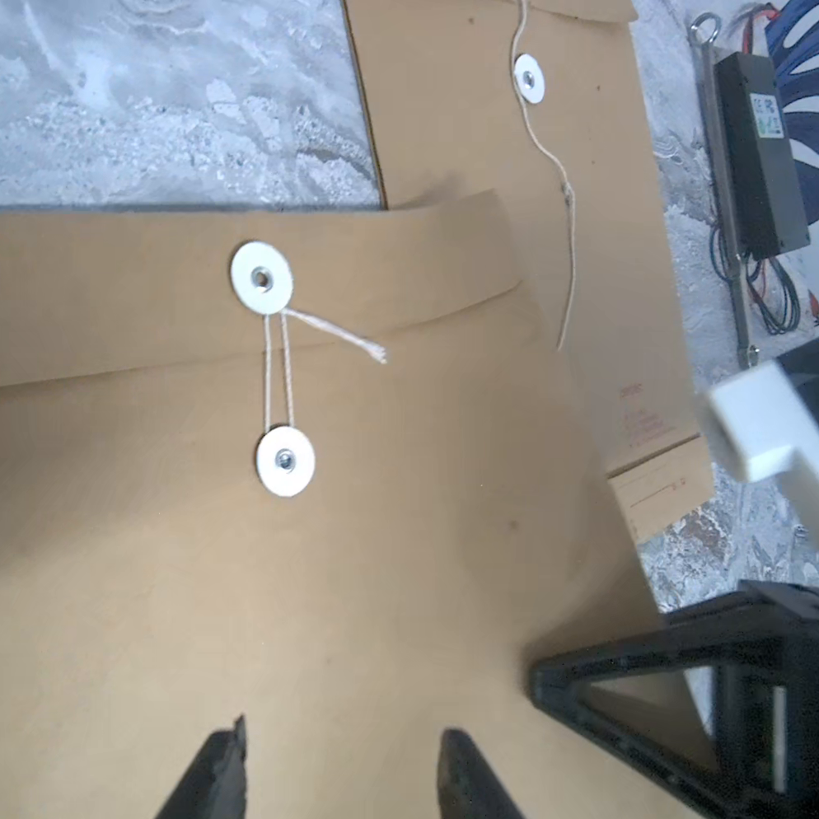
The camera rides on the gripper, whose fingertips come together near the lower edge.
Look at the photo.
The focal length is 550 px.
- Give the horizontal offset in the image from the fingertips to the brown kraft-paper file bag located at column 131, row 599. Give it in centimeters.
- Left: 6.7 centimeters
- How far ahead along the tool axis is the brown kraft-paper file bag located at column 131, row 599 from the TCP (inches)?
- 2.9 inches
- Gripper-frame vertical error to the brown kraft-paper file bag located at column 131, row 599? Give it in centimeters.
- Down: 3.0 centimeters
